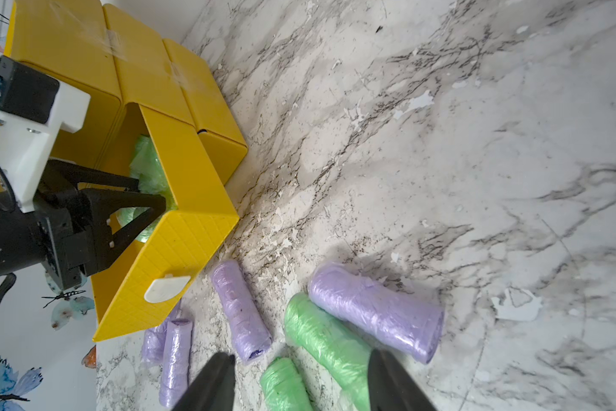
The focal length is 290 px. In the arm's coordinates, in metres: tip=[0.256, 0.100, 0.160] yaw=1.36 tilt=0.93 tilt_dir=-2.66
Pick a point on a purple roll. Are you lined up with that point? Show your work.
Purple roll: pixel (398, 318)
Going straight down, the gripper lands at: (420, 321)
Gap right in the picture ~ -0.014 m
Gap up in the picture ~ 0.000 m
Picture right, in the arm's axes = (cos(yaw), sin(yaw)) = (cos(1.36), sin(1.36)) = (0.209, 0.978)
Picture up, in the arm's axes = (-sin(yaw), cos(yaw)) = (-0.978, 0.209)
Move = gap right * picture right + gap up * picture up = -0.014 * (0.209, 0.978) + 0.000 * (-0.978, 0.209) = (-0.003, -0.014) m
Goal = tip + move = (0.256, 0.100) + (-0.003, -0.014) = (0.253, 0.086) m
Length of the move = sqrt((-0.003)**2 + (-0.014)**2) = 0.014 m
Lined up (within 0.02 m)? 0.014 < 0.02, so yes
